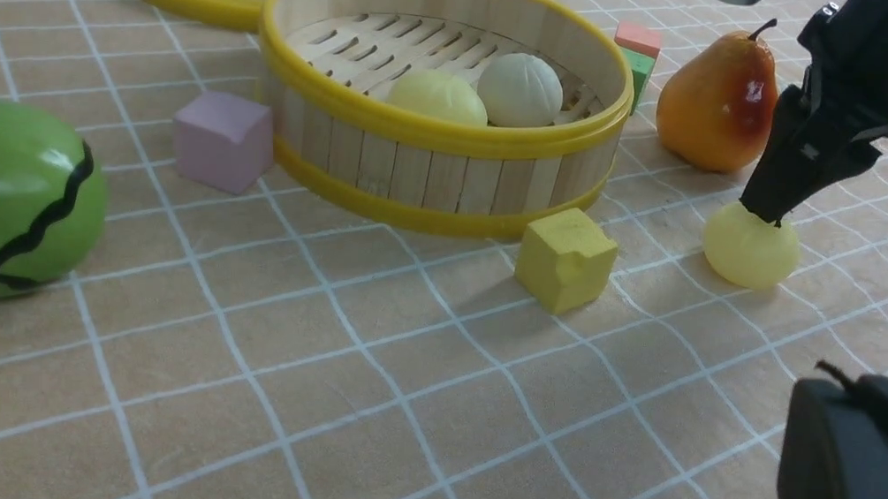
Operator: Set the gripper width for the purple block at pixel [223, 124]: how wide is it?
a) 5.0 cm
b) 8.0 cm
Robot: a
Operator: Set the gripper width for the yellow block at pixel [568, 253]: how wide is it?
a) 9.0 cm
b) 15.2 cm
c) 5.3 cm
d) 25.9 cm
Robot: c
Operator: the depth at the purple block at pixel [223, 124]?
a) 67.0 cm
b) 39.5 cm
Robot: b
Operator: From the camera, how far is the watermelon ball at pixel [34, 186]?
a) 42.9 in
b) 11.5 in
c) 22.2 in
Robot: b
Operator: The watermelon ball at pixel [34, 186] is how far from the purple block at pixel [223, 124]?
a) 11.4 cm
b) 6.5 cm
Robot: a
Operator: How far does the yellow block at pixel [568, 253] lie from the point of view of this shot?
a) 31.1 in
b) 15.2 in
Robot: b
